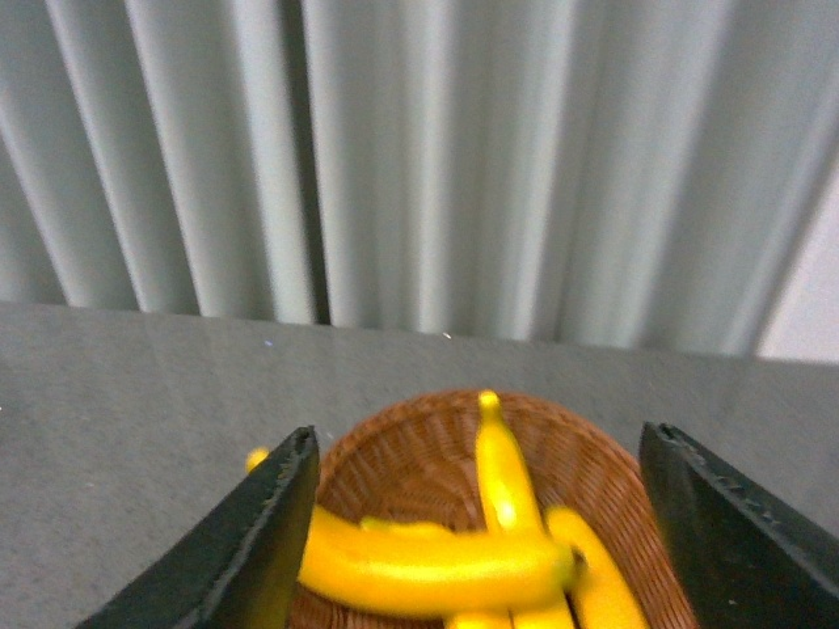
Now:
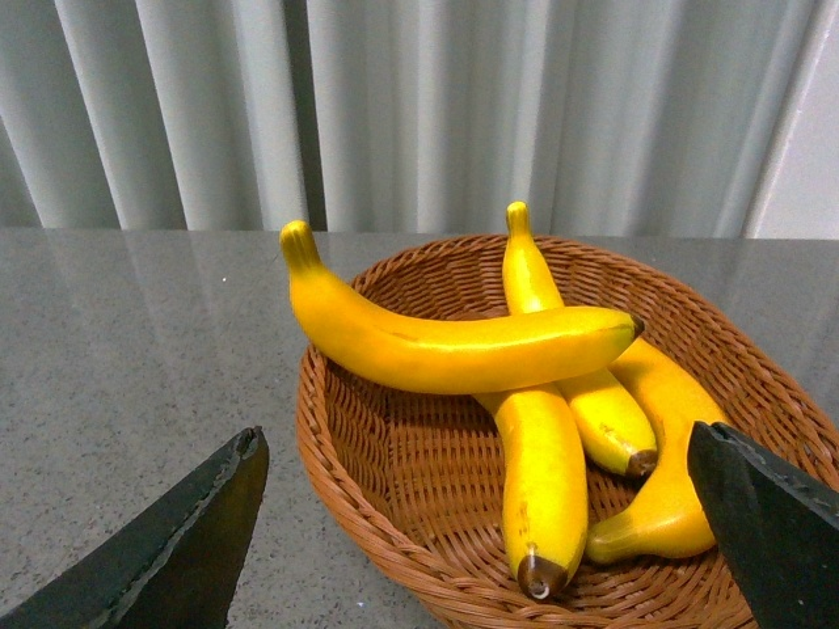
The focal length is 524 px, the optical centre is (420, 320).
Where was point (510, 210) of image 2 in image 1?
[482, 401]
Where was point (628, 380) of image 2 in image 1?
[577, 598]
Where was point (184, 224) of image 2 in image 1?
[198, 307]
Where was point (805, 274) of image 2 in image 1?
[808, 415]
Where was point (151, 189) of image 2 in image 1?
[170, 274]
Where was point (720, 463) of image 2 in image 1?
on the gripper
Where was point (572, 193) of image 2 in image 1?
[578, 299]
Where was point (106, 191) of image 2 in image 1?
[130, 271]
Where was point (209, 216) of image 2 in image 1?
[223, 302]
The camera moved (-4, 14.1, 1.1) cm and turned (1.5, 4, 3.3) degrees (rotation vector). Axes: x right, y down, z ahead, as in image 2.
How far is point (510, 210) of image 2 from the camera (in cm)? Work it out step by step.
Match in image 1: (482, 401)
Lens distortion: small
Without the rotation = (482, 401) rotated by (-1.5, -4, -3.3) degrees = (450, 412)
Disparity in y = 412 − 210 = 202 px
Pixels from centre = 412 − 320 = 92 px
Depth = (focal length × move down − pixels from centre × move ahead) / disparity = (524 × 14.1 − 92 × 1.1) / 202 = (7388.4 − 101.2) / 202 = 7287.2 / 202 = 36.1 cm
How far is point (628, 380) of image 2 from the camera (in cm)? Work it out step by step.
Match in image 1: (577, 598)
Lens distortion: small
Without the rotation = (577, 598) rotated by (-1.5, -4, -3.3) degrees = (556, 602)
Disparity in y = 602 − 380 = 222 px
Pixels from centre = 602 − 320 = 282 px
Depth = (focal length × move down − pixels from centre × move ahead) / disparity = (524 × 14.1 − 282 × 1.1) / 222 = (7388.4 − 310.2) / 222 = 7078.2 / 222 = 31.9 cm
